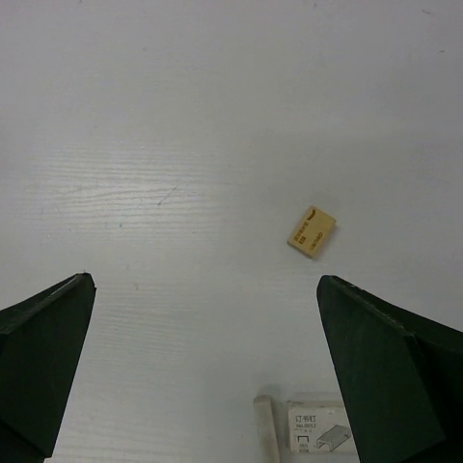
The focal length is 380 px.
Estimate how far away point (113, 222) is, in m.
0.306
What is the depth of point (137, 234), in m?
0.302
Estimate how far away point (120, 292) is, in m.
0.295
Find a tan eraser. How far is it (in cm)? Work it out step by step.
Location: (312, 231)
Endpoints: (300, 252), (324, 213)
Apparent span = sqrt((324 - 300)^2 + (252 - 213)^2) = 46 px
Real span: about 3.4 cm
Depth = focal length * real span / apparent span = 380 * 3.4 / 46 = 28.1 cm
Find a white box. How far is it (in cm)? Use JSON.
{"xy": [322, 431], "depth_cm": 24.5}
